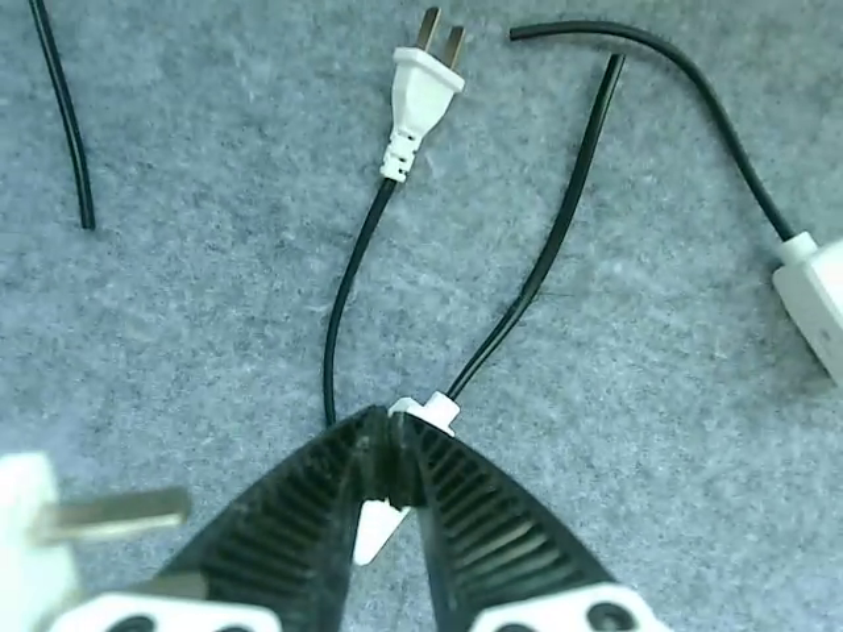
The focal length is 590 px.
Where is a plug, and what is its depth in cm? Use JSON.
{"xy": [426, 84], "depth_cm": 18.9}
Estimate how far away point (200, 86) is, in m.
0.204
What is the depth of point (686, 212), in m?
0.209
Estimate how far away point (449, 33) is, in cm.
20.7
